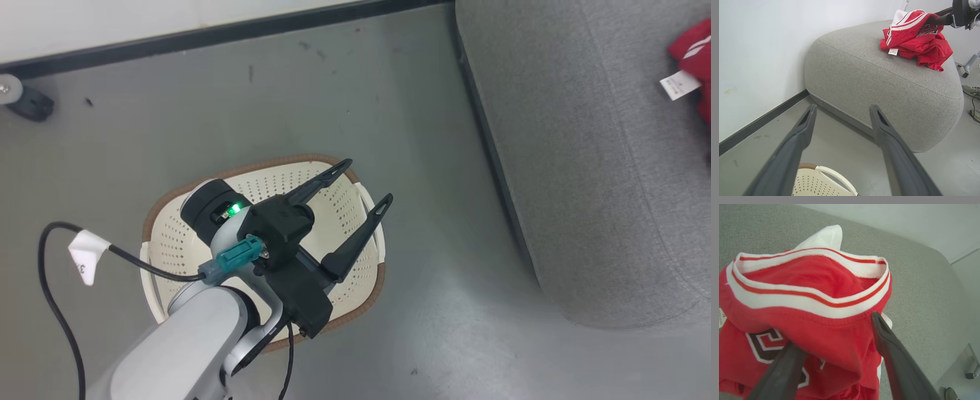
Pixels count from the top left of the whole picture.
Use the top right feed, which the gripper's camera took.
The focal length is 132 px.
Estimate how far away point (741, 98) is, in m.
0.403
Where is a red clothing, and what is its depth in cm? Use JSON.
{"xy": [915, 40], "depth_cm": 36.9}
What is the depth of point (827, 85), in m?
0.486
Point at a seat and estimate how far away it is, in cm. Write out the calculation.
Position in the image: (886, 81)
Edges: (816, 40), (957, 123)
Size in the image = sqrt((957 - 816)**2 + (123 - 40)**2) = 164 px
True size ~ 52.4 cm
Distance from the camera = focal length * true size / size in the image = 132 * 52.4 / 164 = 42.2 cm
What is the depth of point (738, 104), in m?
0.404
